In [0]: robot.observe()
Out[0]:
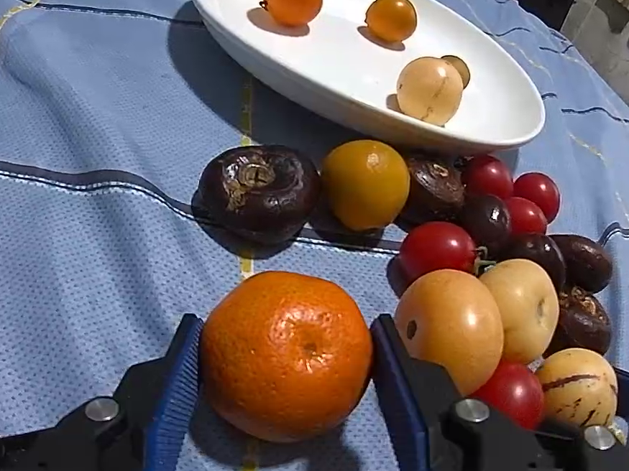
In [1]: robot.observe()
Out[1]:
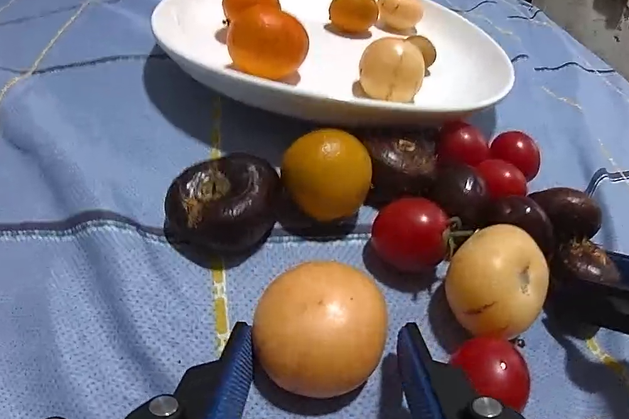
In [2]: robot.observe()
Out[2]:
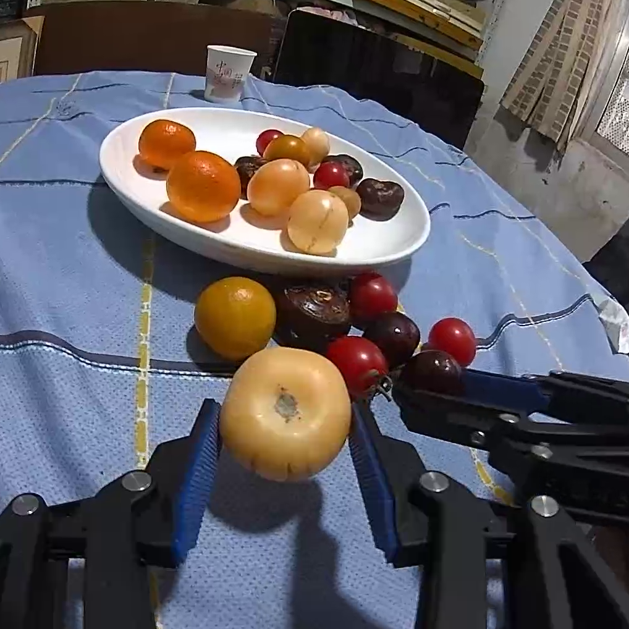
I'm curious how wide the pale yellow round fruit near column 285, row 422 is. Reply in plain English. For the pale yellow round fruit near column 285, row 422, the width is 3.9 centimetres.
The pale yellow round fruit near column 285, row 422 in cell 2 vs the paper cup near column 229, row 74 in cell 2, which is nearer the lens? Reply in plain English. Between the pale yellow round fruit near column 285, row 422 in cell 2 and the paper cup near column 229, row 74 in cell 2, the one more in the foreground is the pale yellow round fruit.
